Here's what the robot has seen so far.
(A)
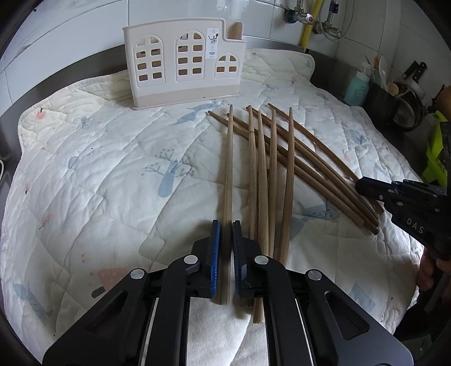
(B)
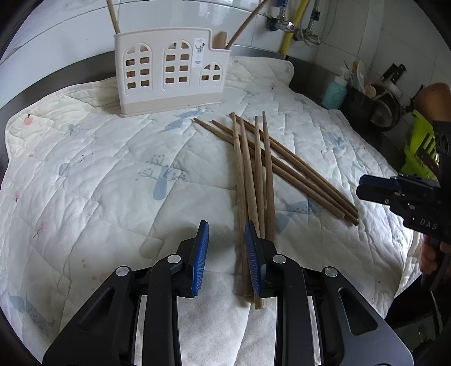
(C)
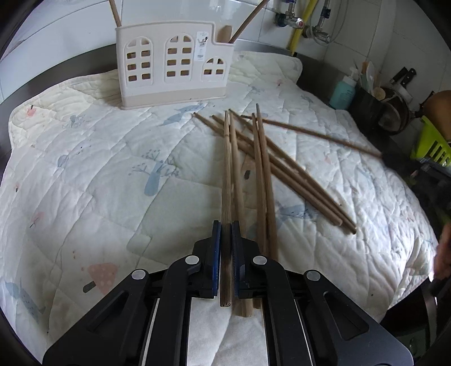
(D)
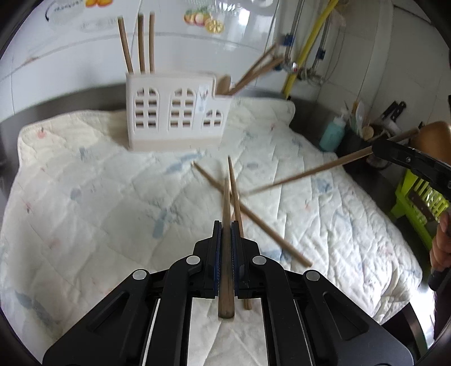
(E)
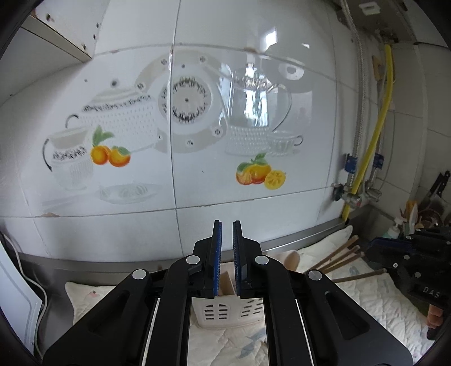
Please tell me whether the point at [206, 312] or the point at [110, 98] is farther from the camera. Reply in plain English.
The point at [206, 312] is the more distant one.
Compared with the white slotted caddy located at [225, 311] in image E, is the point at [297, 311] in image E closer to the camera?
yes
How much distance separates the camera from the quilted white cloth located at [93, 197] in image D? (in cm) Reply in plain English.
Looks like 18.7 cm.
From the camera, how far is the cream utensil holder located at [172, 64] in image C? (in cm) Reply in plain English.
The cream utensil holder located at [172, 64] in image C sits about 20.8 cm away.
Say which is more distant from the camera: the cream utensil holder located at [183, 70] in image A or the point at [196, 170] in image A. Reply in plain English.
The cream utensil holder located at [183, 70] in image A is further.
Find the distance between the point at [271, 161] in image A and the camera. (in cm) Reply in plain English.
That's 17.3 cm.
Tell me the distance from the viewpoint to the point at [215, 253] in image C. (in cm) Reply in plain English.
Roughly 8.6 cm.
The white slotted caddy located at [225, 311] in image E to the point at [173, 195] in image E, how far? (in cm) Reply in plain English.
About 20.5 cm.
